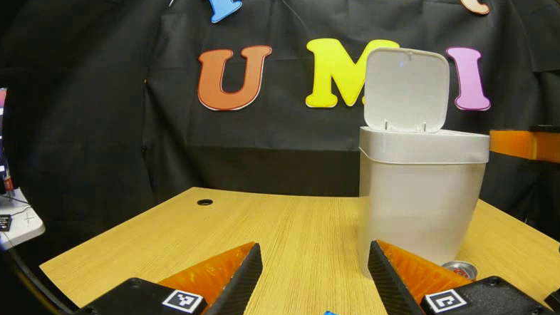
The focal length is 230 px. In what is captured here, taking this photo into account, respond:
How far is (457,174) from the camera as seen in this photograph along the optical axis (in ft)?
0.736

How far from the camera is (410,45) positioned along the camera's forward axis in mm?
643

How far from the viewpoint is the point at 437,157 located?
227mm

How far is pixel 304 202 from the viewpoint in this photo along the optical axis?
660 mm

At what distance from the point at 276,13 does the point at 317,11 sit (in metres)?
0.157

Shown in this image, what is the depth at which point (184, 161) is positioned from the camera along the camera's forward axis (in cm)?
80.9

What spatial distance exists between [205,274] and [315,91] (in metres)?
0.706

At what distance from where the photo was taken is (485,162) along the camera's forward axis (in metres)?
0.212

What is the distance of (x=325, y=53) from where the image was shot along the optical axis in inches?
27.57

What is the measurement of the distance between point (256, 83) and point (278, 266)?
0.645m

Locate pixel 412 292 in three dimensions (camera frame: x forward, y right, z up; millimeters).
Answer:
(75, 58, -74)

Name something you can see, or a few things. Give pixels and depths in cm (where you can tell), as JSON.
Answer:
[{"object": "pop can", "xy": [459, 270]}, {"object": "wooden desk", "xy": [266, 232], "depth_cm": 48.4}, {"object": "garbage bin", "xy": [420, 204], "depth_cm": 24.8}]

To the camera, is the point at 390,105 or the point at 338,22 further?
the point at 338,22

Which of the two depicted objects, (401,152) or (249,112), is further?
(249,112)

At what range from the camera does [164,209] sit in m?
0.578

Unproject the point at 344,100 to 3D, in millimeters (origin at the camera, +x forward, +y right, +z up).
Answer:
(706, 208, 213)

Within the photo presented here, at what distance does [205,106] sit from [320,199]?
0.541m

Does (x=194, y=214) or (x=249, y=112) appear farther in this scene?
(x=249, y=112)
